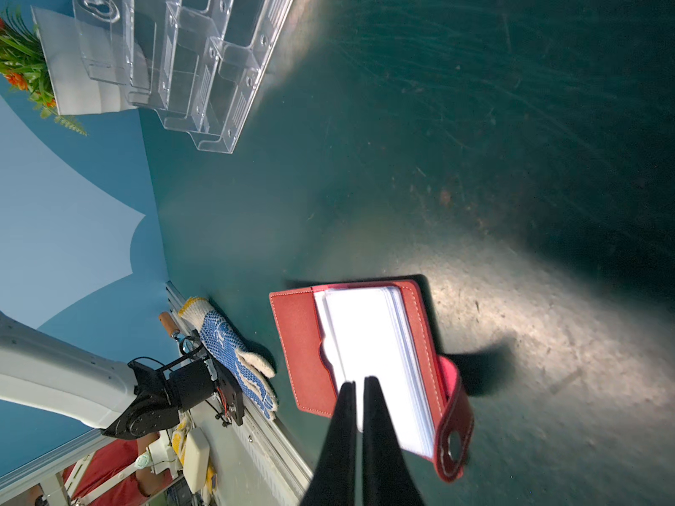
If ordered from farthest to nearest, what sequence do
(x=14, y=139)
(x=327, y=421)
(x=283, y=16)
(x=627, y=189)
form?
(x=14, y=139)
(x=327, y=421)
(x=283, y=16)
(x=627, y=189)

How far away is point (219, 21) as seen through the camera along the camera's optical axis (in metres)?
0.206

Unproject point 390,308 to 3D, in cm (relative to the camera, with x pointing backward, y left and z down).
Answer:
(-16.1, -3.0, 2.9)

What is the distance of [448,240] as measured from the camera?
0.441 feet

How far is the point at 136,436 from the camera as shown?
0.417 m

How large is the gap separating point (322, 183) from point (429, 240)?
8.6 cm

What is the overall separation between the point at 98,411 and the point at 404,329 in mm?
429

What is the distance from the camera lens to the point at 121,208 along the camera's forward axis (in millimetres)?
604

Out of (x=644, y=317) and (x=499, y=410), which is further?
(x=499, y=410)

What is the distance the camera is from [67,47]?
368 millimetres

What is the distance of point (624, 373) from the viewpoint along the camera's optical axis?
0.318ft

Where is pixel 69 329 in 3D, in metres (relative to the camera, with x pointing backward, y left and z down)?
(-0.615, 0.557, 0.148)

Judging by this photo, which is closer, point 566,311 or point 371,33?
point 566,311

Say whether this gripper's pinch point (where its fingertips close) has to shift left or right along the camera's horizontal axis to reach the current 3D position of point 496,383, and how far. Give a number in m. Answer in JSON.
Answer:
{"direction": "right", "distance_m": 0.067}

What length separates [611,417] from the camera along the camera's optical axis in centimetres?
10.3

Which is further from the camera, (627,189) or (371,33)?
(371,33)

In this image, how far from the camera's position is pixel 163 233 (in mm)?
608

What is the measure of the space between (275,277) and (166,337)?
2.050 feet

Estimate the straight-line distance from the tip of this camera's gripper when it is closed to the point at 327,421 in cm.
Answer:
19.0

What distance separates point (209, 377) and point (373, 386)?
480mm

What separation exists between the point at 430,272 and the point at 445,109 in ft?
0.238

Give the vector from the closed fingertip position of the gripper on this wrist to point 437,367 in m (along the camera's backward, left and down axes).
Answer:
(-0.054, -0.045, 0.008)

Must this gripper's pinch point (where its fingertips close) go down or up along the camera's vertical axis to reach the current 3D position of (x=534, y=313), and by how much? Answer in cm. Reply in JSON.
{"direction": "up", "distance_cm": 2.5}

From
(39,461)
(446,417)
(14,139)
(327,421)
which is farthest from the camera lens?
(39,461)

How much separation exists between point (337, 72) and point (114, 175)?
61.4cm

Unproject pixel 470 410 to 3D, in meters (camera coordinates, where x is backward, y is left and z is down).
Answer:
(-0.136, -0.064, 0.070)

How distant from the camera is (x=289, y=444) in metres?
0.340
